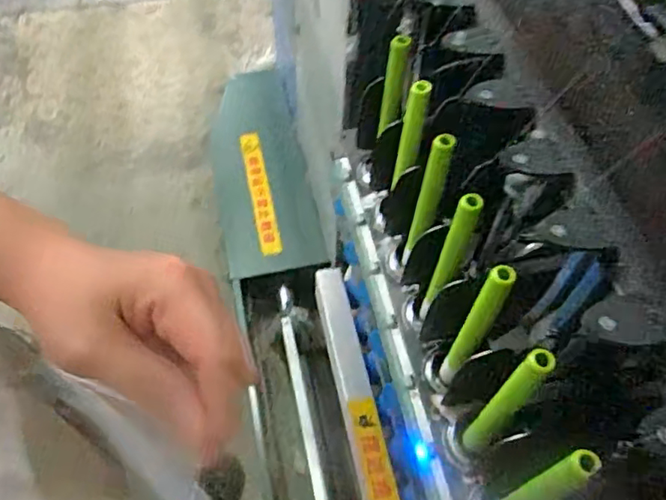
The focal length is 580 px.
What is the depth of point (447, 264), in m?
0.523
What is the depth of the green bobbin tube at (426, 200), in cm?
57.2
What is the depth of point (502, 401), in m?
0.462
